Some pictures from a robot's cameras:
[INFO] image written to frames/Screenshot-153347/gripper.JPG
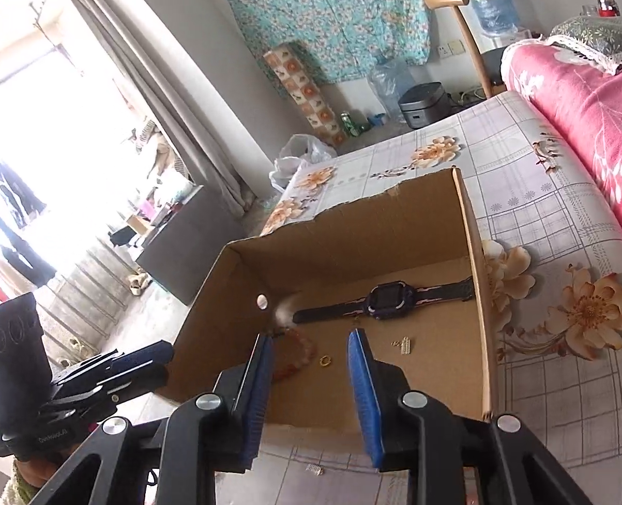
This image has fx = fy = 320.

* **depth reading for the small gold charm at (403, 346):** 11.5 inches
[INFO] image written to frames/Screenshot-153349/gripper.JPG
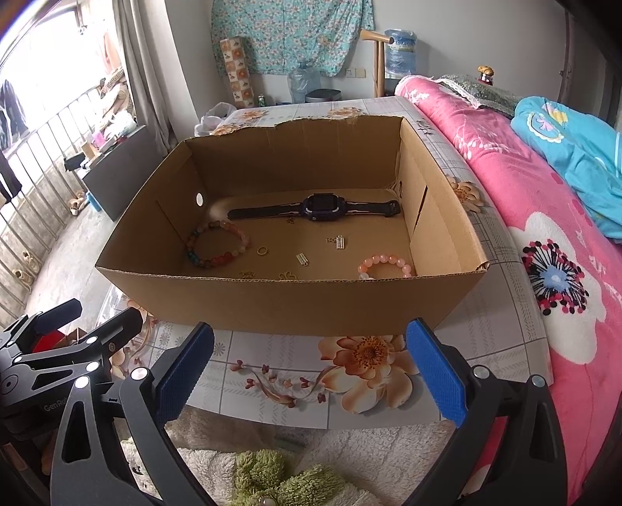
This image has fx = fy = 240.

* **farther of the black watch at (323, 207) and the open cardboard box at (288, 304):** The black watch
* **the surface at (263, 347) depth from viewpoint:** 8.5 inches
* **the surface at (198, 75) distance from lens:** 51.9 inches
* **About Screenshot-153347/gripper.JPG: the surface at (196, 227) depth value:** 64.4 inches
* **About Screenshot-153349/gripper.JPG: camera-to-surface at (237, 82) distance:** 60.1 inches
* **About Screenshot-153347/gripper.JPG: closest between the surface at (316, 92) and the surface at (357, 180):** The surface at (357, 180)
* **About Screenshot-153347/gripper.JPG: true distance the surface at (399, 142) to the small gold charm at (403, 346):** 18.6 inches
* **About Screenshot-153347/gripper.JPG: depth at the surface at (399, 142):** 24.7 inches
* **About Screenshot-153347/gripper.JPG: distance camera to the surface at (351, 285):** 15.6 inches
